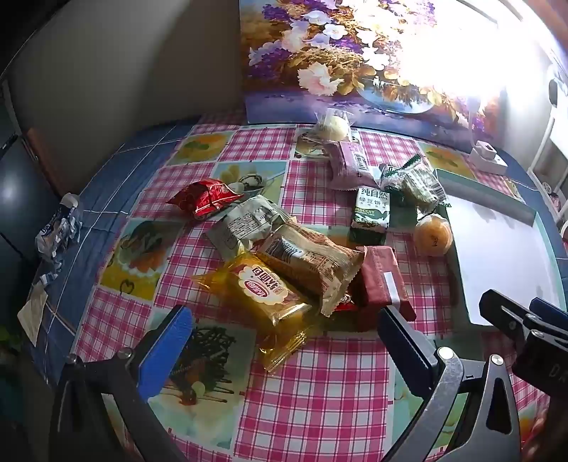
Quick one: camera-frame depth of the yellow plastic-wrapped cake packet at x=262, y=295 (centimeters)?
Around 16.0 cm.

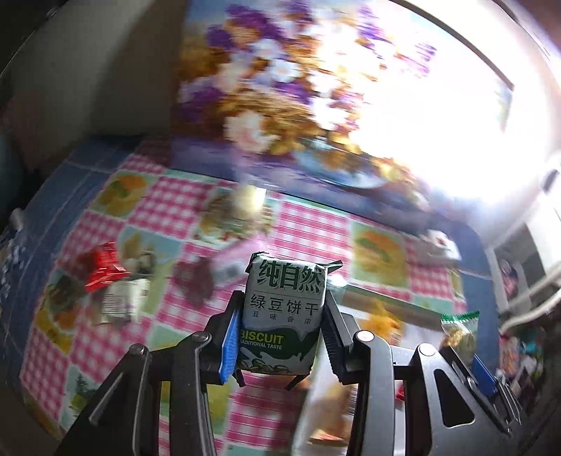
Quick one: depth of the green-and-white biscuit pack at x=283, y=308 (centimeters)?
Around 10.0 cm.

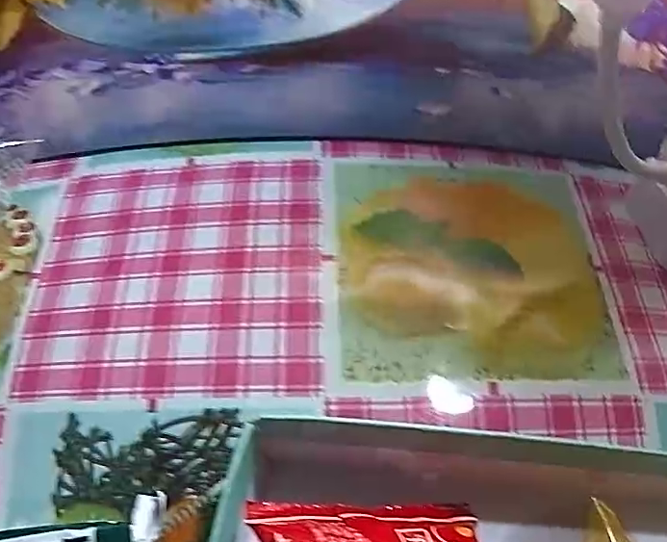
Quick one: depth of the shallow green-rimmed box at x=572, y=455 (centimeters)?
Around 16.6 cm.

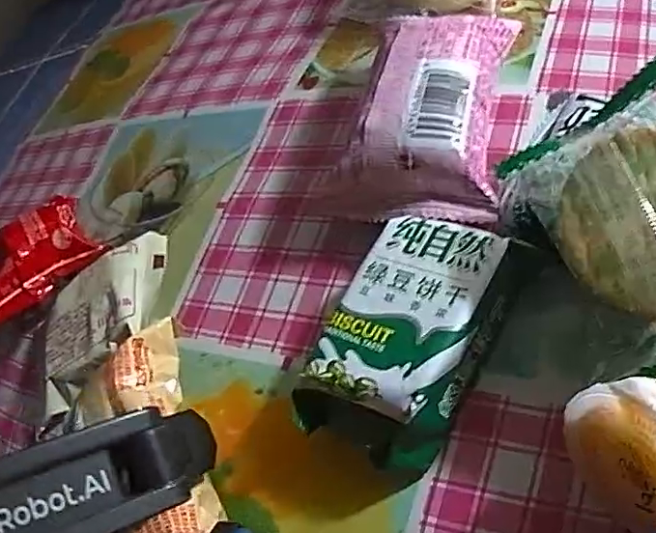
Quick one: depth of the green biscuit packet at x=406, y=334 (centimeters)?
Around 16.0 cm.

